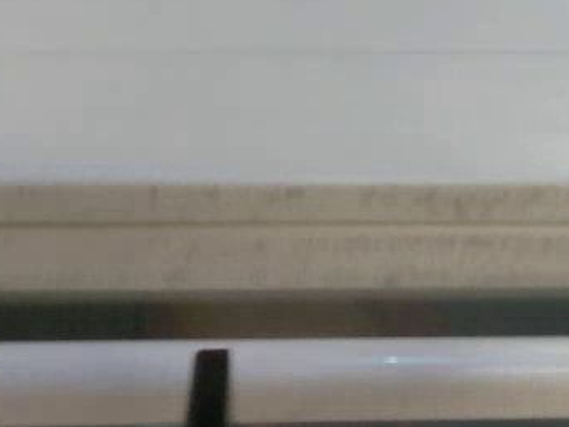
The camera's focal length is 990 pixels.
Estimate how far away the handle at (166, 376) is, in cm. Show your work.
Actual span ≈ 2.1 cm
Edges: (166, 341), (167, 420)
Span in the image = √((167 − 166)² + (420 − 341)²) = 79 px
Depth = focal length × actual span / span in the image = 990 × 2.1 / 79 = 26.3 cm
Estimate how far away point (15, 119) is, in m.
0.29
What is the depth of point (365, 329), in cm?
32.4
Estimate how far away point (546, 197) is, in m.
0.29
